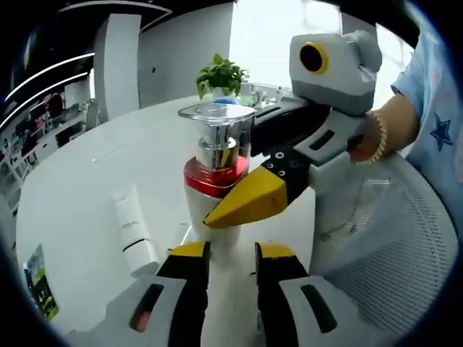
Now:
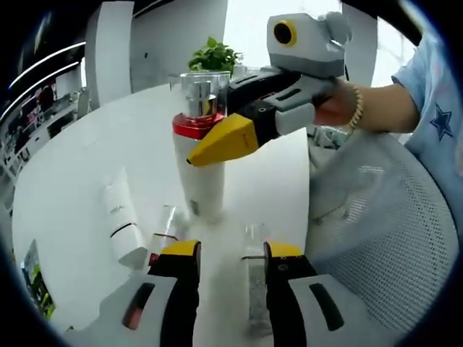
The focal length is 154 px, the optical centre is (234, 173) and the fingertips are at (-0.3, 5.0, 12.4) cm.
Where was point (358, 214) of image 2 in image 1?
[364, 227]
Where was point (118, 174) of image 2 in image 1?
[129, 191]
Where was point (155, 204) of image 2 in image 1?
[168, 222]
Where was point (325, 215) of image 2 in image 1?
[334, 230]
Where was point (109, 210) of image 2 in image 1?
[121, 225]
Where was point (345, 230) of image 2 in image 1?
[351, 244]
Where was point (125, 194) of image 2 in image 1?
[138, 211]
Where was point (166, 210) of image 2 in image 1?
[181, 228]
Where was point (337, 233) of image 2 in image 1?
[343, 247]
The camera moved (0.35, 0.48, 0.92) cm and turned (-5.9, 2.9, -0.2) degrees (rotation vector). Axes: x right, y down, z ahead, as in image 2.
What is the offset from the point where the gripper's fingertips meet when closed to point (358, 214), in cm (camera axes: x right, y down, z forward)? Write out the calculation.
Same point in image 1: (364, 227)
Lens distortion: too large to triangulate
Depth ≈ 14.6 cm
Right of the camera ≈ 16.1 cm
Down from the camera ≈ 5.3 cm
Offset = (right, down, depth) - fingertips = (16.1, 5.3, 14.6) - (-0.3, 5.0, 12.4) = (16.4, 0.3, 2.2) cm
Would closing now pinch that exact spot? no
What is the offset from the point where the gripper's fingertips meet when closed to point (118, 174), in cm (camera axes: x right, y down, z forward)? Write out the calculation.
Same point in image 1: (129, 191)
Lens distortion: too large to triangulate
Depth ≈ 22.5 cm
Right of the camera ≈ -21.4 cm
Down from the camera ≈ 0.2 cm
Offset = (right, down, depth) - fingertips = (-21.4, 0.2, 22.5) - (-0.3, 5.0, 12.4) = (-21.1, -4.8, 10.1) cm
Would closing now pinch that exact spot? no
